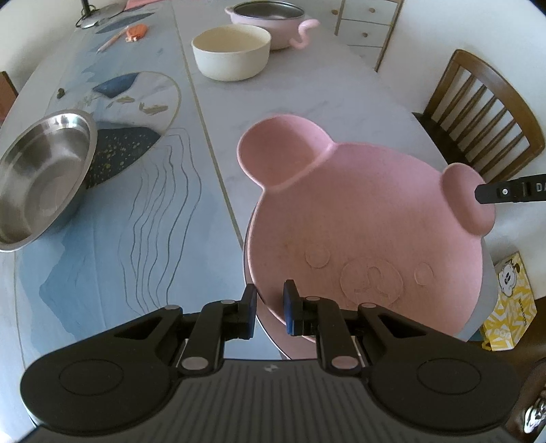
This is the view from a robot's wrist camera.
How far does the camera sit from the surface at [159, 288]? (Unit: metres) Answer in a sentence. In camera coordinates, the surface at [159, 288] has a depth of 0.202 m.
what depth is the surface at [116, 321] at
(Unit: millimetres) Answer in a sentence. From where the picture was taken, the surface at [116, 321] is about 186 mm away.
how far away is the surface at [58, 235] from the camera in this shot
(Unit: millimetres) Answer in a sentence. The surface at [58, 235] lies at roughly 213 mm from the camera.
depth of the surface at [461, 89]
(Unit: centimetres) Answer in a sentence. The estimated depth of the surface at [461, 89] from the camera is 62.4 cm.
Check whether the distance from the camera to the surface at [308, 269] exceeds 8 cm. Yes
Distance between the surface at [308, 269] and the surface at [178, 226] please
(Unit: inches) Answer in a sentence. Between the surface at [308, 269] and the surface at [178, 226], the distance is 5.1 in.
